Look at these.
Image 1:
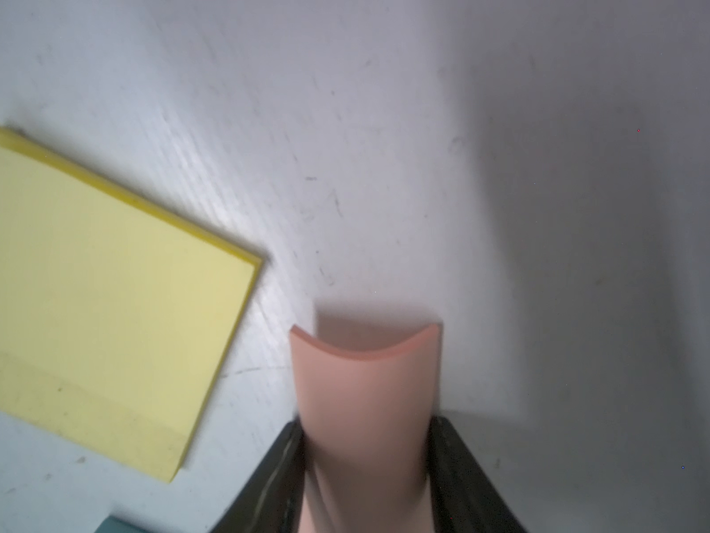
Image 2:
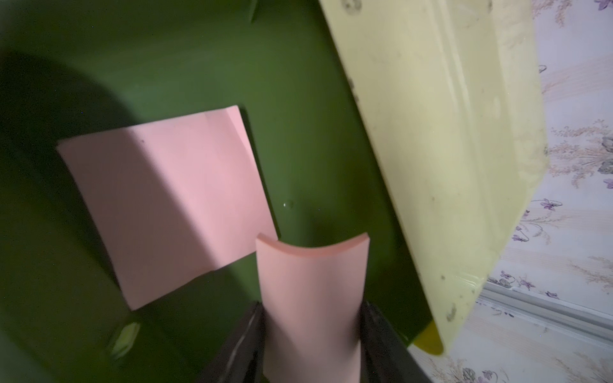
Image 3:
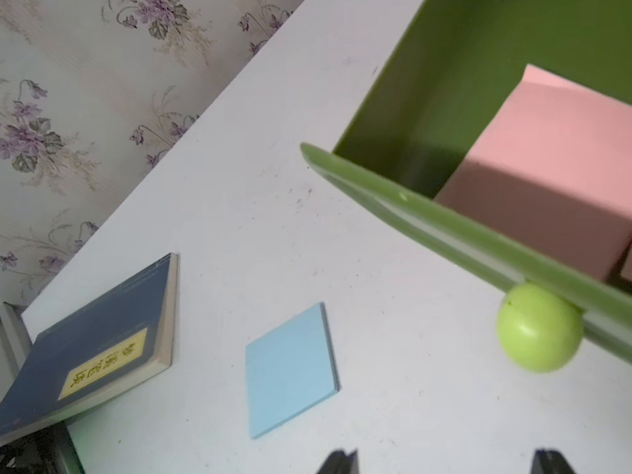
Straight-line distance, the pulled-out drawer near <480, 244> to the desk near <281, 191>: 41.3 centimetres.
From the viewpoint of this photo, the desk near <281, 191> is 50.1 centimetres away.
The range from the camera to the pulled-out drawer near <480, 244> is 9.7 centimetres.
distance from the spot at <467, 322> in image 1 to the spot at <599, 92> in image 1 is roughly 5.3 centimetres
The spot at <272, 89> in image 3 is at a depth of 62.3 centimetres.
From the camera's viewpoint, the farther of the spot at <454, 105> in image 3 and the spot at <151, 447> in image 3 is the spot at <151, 447> in image 3.
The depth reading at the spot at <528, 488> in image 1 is 8.3 centimetres.
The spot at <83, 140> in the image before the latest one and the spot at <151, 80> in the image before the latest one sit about 3.6 centimetres from each other.
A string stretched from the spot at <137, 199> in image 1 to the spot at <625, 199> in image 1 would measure 11.0 centimetres.
